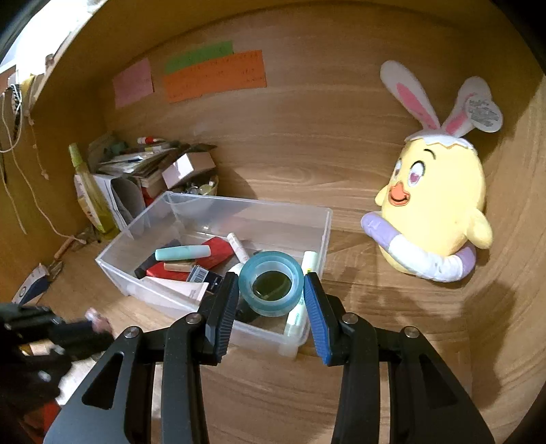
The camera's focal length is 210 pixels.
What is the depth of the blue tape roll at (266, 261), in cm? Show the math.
Actual span ≈ 4.0 cm
Edges: (265, 316), (276, 251)
Span in pixels = √((276 - 265)² + (316 - 251)²) = 66 px
Depth = focal length · actual span / span in pixels = 210 · 4.0 / 66 = 12.7 cm
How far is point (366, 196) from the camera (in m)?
0.33
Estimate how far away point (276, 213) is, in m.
0.27
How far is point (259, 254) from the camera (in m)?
0.13
